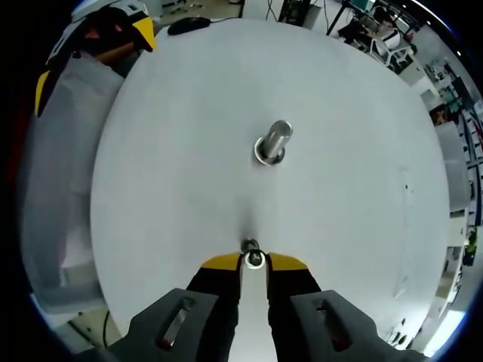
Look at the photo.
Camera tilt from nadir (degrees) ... 12 deg
